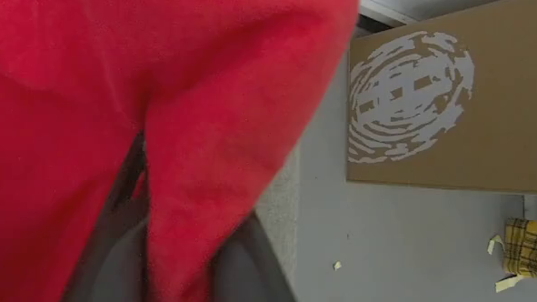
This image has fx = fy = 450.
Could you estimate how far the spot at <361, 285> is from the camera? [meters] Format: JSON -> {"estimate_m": 0.836}
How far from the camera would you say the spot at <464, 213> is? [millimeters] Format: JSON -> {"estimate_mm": 1045}
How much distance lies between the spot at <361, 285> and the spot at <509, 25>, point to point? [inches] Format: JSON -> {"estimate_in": 18.4}
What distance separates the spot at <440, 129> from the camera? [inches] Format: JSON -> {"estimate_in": 27.9}
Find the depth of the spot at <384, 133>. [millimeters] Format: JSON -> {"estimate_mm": 783}
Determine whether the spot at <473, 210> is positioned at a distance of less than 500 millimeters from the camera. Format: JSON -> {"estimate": false}
